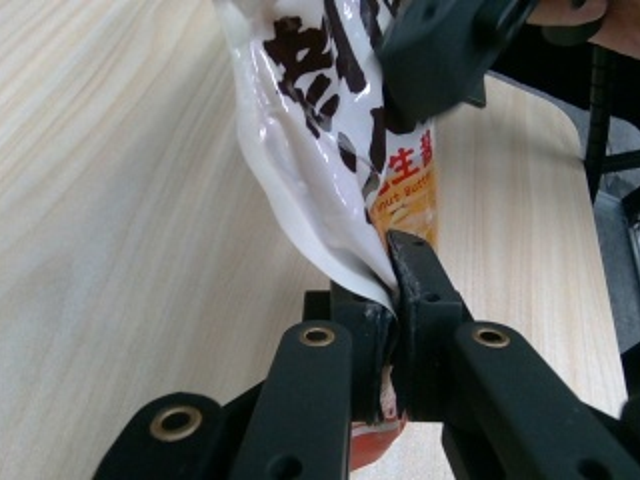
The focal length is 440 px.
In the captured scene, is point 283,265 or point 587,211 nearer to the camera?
point 283,265

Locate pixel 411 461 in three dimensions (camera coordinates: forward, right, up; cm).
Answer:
(15.0, 3.2, -7.7)

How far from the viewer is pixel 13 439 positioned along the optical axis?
0.412 feet

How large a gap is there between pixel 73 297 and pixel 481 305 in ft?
0.53

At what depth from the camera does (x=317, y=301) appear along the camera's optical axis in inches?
3.69

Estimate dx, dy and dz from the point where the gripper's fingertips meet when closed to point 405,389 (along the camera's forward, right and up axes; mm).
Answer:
(-29, 2, -21)

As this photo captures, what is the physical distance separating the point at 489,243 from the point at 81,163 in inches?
7.28

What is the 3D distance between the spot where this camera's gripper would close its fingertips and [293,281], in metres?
0.07

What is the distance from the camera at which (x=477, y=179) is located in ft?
0.76

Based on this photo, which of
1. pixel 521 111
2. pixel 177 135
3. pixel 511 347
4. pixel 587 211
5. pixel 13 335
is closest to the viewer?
pixel 511 347

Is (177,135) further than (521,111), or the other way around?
(521,111)

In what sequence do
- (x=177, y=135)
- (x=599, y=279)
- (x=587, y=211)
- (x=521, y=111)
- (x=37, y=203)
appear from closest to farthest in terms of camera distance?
1. (x=37, y=203)
2. (x=177, y=135)
3. (x=599, y=279)
4. (x=587, y=211)
5. (x=521, y=111)

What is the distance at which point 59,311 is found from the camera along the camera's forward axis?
5.74 inches

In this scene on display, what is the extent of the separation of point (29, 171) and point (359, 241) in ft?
0.48

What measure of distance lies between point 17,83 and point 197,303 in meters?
0.12

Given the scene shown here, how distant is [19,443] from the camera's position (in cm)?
12.5

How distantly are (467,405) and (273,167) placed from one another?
52 mm

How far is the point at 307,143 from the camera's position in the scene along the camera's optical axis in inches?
3.11

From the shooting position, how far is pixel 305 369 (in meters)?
0.07

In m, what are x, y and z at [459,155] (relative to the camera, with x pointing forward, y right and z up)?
(0.239, 0.078, 0.048)

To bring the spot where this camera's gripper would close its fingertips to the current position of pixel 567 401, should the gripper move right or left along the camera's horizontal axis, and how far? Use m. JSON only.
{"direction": "right", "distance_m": 0.018}

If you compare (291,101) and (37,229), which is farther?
(37,229)

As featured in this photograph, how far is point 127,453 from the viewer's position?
5.2 centimetres

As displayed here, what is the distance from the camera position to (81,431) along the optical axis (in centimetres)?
13.0

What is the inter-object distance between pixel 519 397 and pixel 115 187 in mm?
164

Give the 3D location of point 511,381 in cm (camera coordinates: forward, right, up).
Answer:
(6.0, 2.7, -2.0)

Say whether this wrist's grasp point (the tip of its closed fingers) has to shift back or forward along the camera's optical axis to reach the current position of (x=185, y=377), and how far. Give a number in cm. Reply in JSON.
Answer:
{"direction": "forward", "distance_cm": 3.2}
